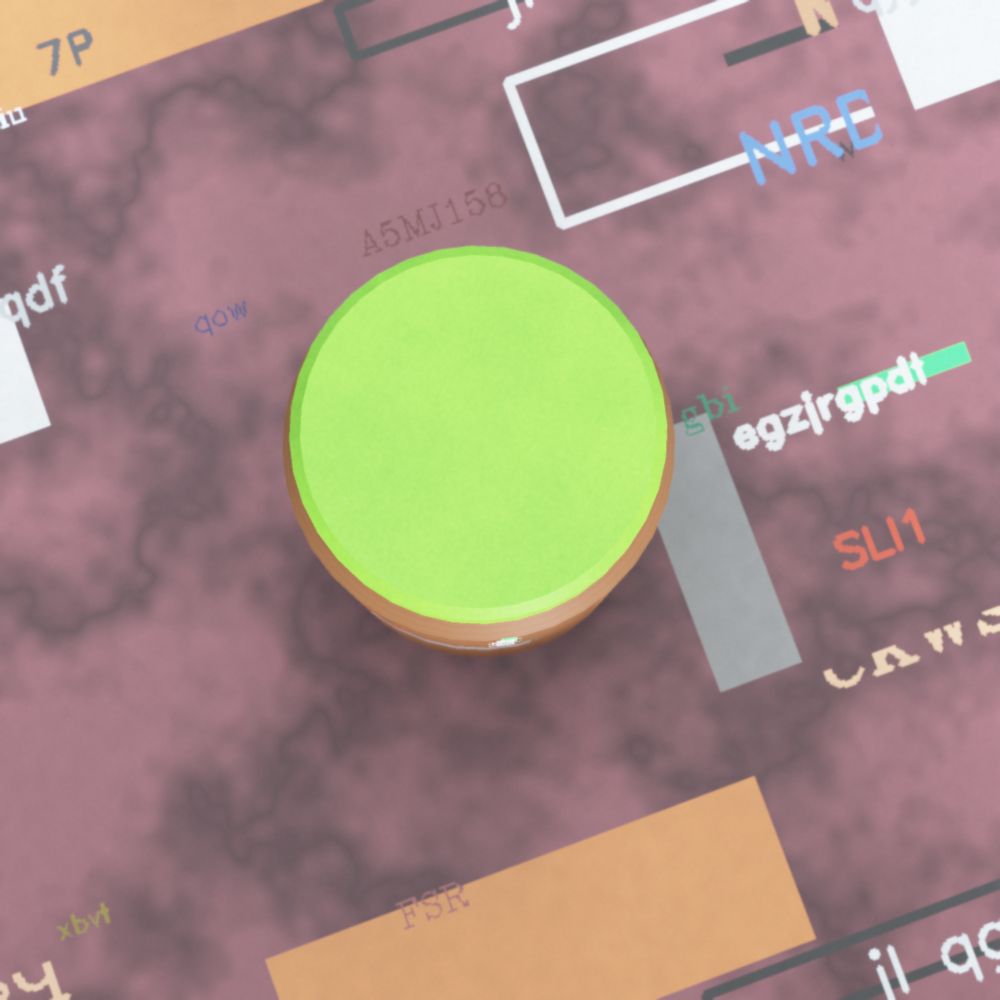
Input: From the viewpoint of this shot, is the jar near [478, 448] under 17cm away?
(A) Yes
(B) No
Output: B
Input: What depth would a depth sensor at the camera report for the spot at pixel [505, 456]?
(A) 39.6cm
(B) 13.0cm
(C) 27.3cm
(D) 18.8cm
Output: A
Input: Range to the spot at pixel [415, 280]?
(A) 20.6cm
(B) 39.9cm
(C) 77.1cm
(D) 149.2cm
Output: B
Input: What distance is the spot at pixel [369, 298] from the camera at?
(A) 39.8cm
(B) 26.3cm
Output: A
